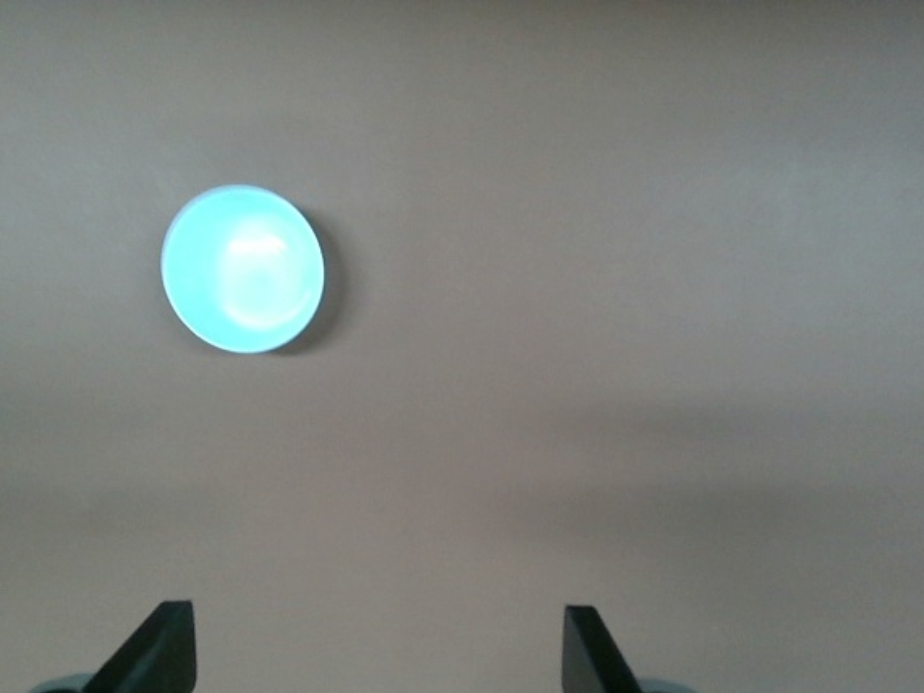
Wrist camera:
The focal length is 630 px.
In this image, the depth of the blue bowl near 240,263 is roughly 50 cm.
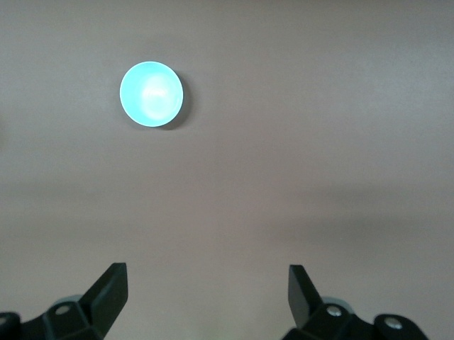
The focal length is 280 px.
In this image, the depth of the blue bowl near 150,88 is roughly 55 cm.
